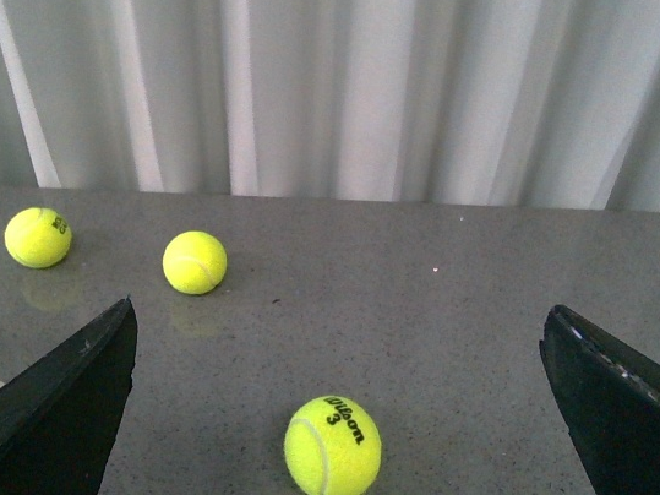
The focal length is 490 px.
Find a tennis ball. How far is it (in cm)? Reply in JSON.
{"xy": [333, 440], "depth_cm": 31.8}
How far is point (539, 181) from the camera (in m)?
0.722
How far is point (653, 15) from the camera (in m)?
0.574
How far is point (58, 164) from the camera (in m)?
0.706
